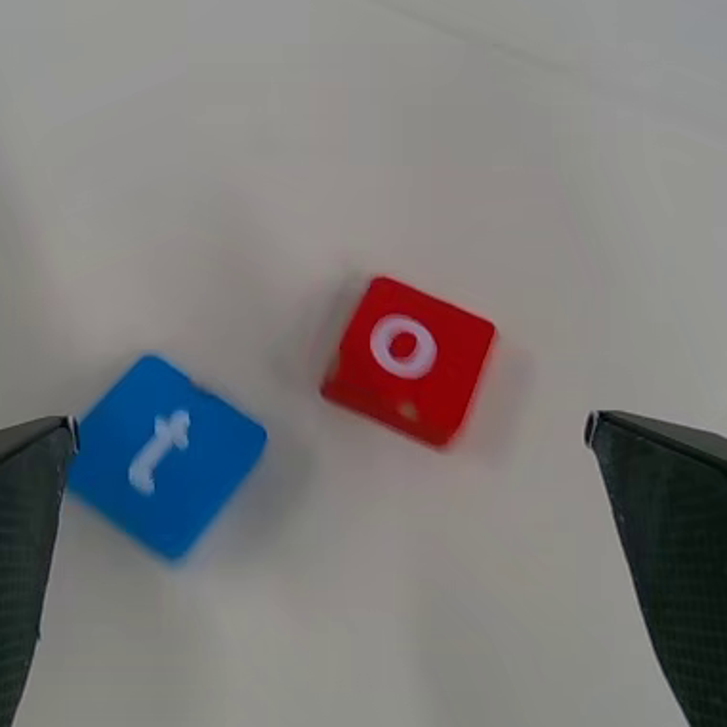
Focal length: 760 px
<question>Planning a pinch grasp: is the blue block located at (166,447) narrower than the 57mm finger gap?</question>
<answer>yes</answer>
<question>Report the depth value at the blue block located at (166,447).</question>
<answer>The depth is 15.7cm.</answer>
